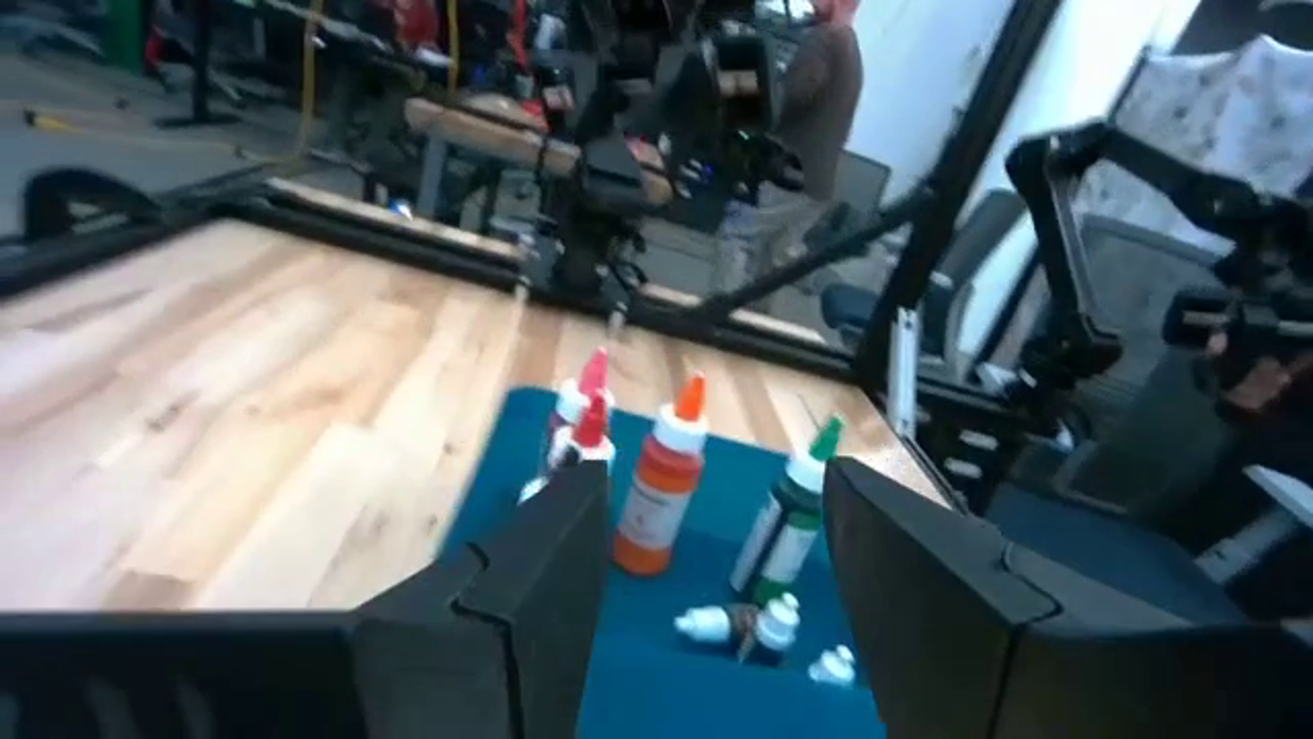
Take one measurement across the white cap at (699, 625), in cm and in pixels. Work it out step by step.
True span ≈ 2.9 cm
Edge pixels: (675, 625), (731, 625)
Span in the image = 731 - 675 = 56 px
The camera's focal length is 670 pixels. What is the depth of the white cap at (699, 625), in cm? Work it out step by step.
Distance from the camera = focal length × true span / span in the image = 670 × 2.9 / 56 = 34.7 cm
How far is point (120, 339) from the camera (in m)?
0.434
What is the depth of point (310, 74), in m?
3.555
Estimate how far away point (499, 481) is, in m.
0.341
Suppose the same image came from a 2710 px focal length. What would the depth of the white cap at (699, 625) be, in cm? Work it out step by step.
Distance from the camera = focal length × true span / span in the image = 2710 × 2.9 / 56 = 140.3 cm
